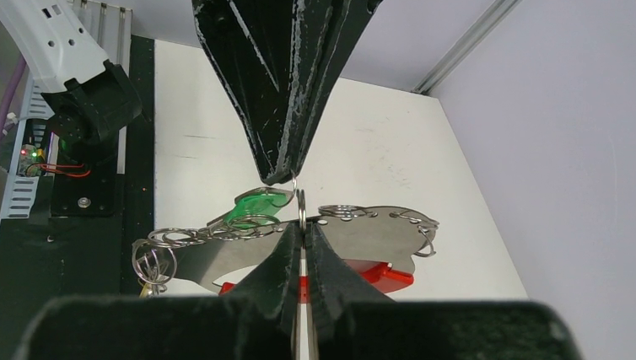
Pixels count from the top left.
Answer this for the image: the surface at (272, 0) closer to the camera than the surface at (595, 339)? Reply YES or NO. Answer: YES
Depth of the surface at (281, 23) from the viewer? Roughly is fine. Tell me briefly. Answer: Somewhere near 14 cm.
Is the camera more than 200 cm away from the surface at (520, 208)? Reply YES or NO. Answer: NO
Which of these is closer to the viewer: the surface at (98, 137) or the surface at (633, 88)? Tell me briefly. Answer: the surface at (98, 137)
